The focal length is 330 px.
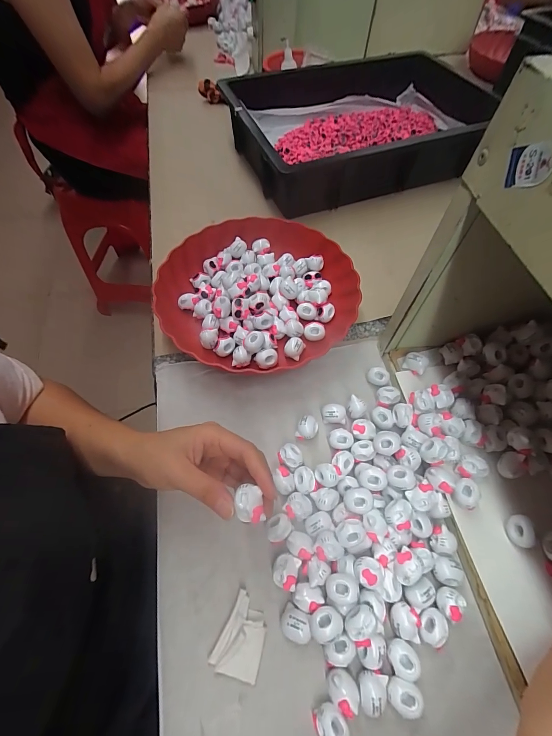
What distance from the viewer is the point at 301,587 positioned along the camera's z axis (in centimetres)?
27.7

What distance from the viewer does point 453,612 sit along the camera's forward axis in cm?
26.5

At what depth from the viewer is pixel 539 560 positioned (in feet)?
0.950

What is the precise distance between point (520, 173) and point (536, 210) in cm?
2.5

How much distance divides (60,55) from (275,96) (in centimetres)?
44.9

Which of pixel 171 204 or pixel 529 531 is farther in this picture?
pixel 171 204

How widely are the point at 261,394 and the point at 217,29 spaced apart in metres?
1.152

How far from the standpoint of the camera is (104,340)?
172.0 cm

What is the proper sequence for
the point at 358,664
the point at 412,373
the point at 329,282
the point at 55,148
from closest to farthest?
the point at 358,664 < the point at 412,373 < the point at 329,282 < the point at 55,148

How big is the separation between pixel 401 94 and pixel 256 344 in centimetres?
71.7

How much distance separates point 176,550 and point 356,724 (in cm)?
18.9

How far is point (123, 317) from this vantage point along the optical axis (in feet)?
5.478

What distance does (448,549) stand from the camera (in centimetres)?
28.8

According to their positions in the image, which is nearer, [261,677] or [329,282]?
[261,677]

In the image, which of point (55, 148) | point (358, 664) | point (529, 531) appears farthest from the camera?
point (55, 148)

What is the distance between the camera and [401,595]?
10.90 inches

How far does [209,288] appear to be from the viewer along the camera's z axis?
0.423 m

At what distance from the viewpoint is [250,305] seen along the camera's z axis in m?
0.394

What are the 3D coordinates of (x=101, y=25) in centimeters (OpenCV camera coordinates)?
(-37.9, -74.2, 68.4)

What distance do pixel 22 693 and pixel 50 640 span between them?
0.087 ft

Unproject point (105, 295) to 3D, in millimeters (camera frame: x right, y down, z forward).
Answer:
(-637, -272, 1201)

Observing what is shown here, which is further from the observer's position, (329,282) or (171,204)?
(171,204)

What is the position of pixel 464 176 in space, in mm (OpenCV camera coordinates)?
(130, -133, 224)
